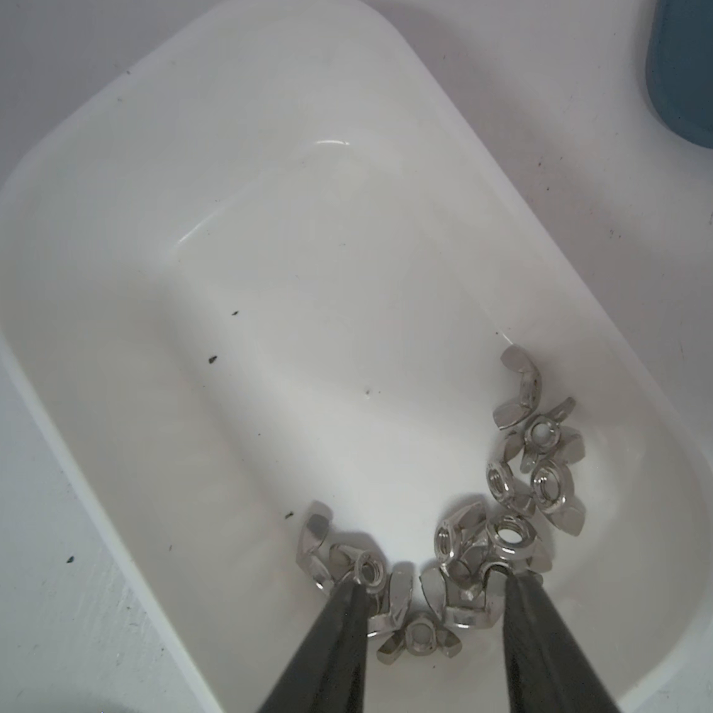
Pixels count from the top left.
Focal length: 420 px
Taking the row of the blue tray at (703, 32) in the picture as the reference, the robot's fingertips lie below it.
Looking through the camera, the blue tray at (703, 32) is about 19 cm away.
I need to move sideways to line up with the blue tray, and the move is 14 cm right.
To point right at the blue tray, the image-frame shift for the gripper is up.
